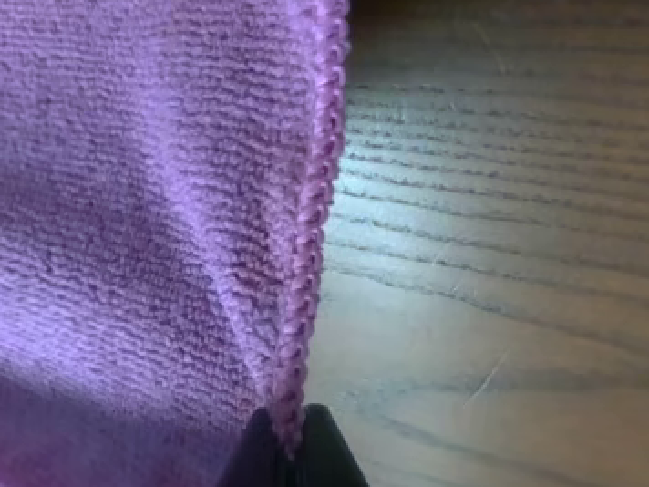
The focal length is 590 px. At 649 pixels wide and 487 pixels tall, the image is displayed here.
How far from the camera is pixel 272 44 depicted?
12.0cm

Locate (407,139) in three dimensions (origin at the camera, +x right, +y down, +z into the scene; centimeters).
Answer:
(1.9, -2.5, 14.2)

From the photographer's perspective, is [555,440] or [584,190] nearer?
[584,190]

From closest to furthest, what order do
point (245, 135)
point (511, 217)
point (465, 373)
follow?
point (245, 135)
point (511, 217)
point (465, 373)

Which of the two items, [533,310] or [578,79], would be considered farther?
[533,310]

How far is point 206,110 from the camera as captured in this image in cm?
12.8

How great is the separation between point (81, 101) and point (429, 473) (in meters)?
0.172

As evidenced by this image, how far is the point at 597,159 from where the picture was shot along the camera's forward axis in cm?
13.4

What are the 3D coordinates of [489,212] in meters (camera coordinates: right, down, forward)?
(0.040, -0.008, 0.149)

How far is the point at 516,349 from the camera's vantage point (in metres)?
0.173

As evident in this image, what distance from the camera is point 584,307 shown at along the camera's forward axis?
15.8cm

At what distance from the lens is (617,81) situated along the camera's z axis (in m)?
0.123

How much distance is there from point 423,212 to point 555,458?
100mm

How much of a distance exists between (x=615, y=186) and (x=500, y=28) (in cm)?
4.5

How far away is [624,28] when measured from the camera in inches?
4.61

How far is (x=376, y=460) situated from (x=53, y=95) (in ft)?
0.546

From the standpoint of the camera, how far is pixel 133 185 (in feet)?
0.473

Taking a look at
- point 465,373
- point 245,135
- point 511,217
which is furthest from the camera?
point 465,373

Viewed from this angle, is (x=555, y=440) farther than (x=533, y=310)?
Yes

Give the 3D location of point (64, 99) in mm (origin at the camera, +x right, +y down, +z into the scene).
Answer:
(-67, -37, 146)

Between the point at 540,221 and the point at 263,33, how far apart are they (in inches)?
3.12

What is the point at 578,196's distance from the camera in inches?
5.51
